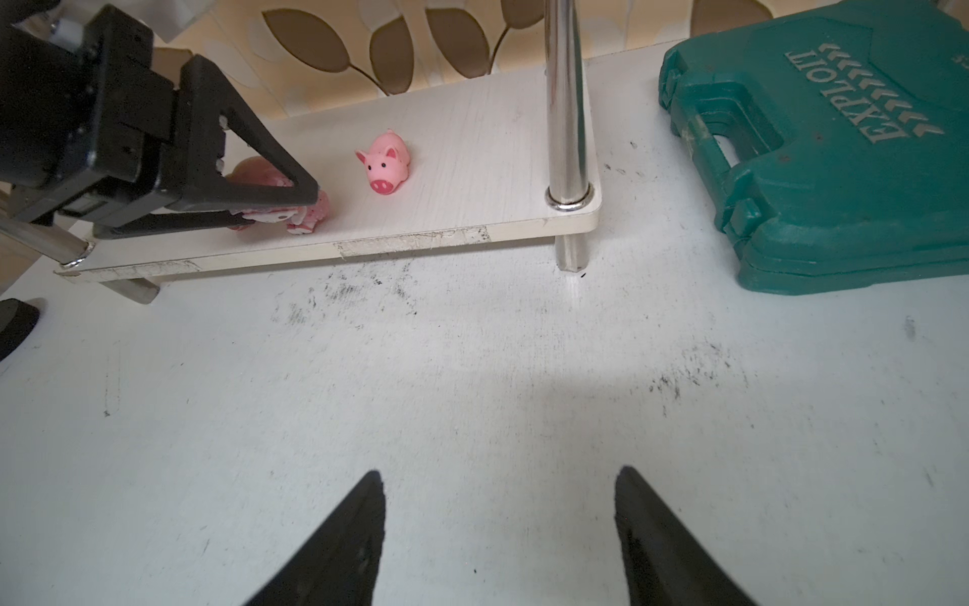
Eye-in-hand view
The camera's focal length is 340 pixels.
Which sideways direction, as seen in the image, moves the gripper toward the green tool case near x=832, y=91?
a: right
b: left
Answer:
a
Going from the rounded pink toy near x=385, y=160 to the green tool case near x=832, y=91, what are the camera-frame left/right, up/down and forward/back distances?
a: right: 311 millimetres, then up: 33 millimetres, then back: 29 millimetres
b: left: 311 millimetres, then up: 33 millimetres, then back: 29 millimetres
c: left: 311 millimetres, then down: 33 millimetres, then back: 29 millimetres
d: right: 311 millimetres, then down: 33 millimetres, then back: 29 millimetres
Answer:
a
